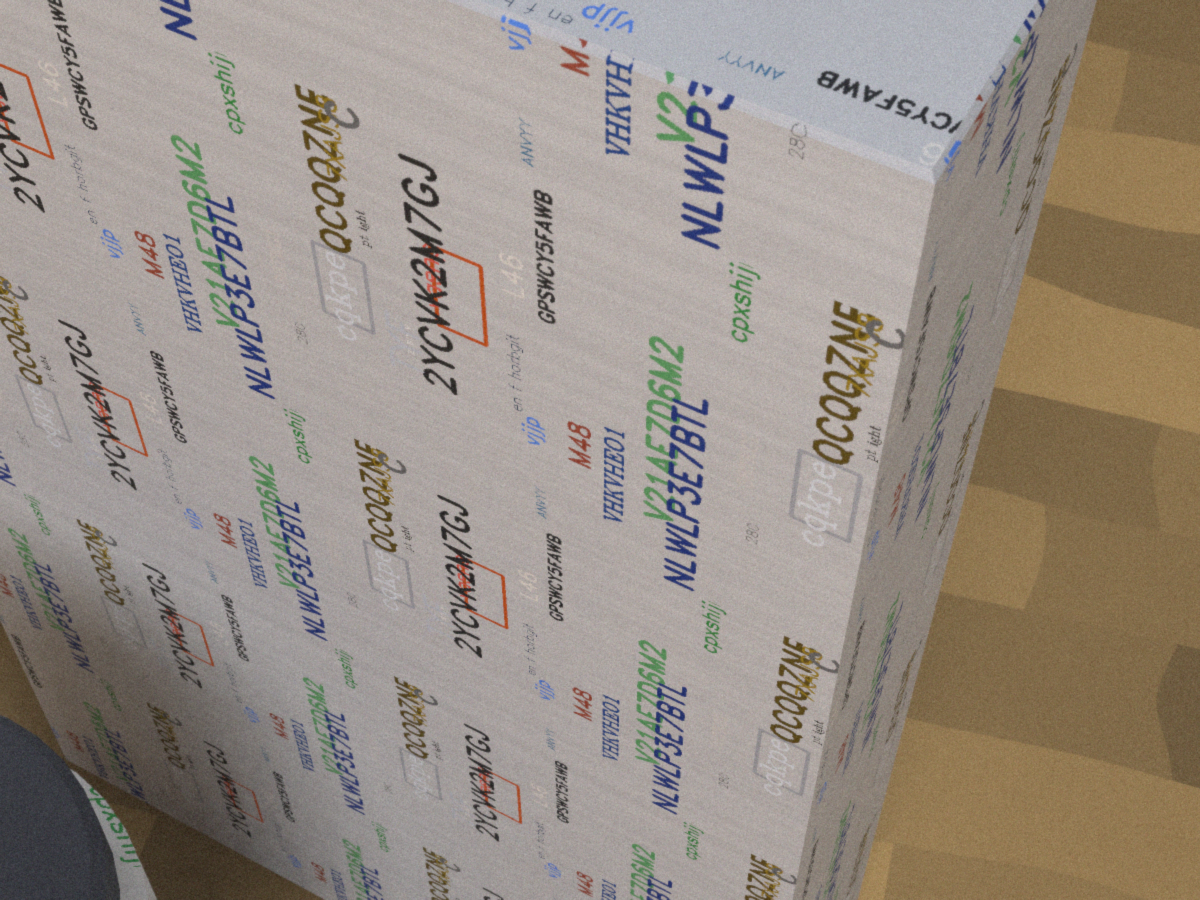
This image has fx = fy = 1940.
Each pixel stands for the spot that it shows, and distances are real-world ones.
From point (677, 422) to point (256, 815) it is 22cm.
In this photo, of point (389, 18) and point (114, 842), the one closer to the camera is point (389, 18).
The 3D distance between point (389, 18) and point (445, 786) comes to 18cm.
